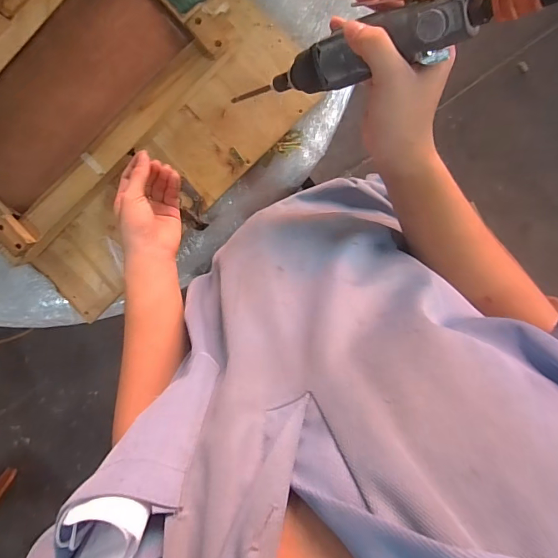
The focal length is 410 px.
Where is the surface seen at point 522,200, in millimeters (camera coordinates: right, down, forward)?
(812, -275, 1397)

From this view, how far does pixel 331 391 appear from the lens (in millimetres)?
211

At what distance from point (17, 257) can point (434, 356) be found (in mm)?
603

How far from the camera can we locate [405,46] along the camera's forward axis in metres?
0.306

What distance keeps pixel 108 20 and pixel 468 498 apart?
0.629 metres

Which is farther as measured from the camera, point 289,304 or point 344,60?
point 344,60

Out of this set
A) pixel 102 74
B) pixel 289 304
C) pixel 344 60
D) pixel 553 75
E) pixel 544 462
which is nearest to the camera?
pixel 544 462

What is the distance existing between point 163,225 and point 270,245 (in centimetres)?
17.0

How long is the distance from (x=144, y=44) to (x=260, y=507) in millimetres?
566

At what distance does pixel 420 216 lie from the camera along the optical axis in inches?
14.52

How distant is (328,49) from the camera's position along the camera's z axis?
0.344 meters

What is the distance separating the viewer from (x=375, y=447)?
0.183m

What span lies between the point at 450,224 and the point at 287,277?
5.91 inches

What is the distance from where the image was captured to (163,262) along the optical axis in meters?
0.475

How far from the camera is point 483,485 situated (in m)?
0.170

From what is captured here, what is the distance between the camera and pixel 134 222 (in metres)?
0.465

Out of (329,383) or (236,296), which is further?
(236,296)

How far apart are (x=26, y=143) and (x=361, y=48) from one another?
0.494 meters

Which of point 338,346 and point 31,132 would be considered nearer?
point 338,346

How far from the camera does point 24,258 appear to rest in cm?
61.5

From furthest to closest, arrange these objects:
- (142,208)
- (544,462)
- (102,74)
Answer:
(102,74) > (142,208) > (544,462)

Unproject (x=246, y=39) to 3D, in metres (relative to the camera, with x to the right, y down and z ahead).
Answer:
(-0.049, -0.359, 0.566)

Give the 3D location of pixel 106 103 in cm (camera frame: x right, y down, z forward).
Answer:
(-24.3, -24.8, 53.5)
